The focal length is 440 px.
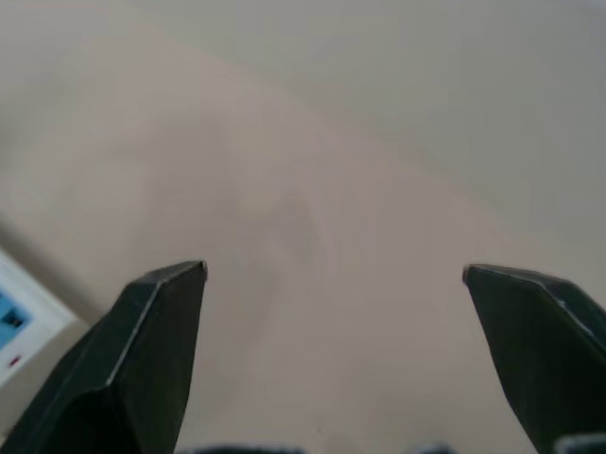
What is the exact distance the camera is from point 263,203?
0.979 ft

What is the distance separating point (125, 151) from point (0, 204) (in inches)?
3.32

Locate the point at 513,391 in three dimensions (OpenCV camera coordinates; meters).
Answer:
(0.041, 0.032, 0.085)

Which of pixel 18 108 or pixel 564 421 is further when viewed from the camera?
pixel 18 108

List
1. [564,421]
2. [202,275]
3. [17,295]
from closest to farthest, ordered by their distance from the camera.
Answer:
[564,421] → [202,275] → [17,295]

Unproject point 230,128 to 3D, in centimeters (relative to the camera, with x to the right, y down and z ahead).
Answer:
(-5.6, -7.6, 33.5)

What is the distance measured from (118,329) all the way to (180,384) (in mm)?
22

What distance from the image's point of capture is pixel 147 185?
0.29 metres

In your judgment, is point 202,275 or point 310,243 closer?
point 202,275

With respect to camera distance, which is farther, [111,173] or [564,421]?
[111,173]

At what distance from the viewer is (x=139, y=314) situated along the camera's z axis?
0.07m

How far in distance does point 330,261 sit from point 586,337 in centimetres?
21.4

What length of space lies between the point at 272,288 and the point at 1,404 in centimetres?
14.2

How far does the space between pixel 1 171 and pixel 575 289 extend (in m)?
0.33

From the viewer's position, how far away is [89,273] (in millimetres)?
252

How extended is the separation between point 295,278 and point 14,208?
7.17 inches

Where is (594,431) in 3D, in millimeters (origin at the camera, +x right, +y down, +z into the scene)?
(44, 31, 65)

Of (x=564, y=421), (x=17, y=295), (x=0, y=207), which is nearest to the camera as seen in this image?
(x=564, y=421)

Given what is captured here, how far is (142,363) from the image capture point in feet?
0.21

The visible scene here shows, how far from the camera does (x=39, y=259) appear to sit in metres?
0.25

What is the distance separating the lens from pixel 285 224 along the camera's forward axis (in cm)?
29.1

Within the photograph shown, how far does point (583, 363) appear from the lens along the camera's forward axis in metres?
0.07

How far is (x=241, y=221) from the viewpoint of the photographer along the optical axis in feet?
0.94
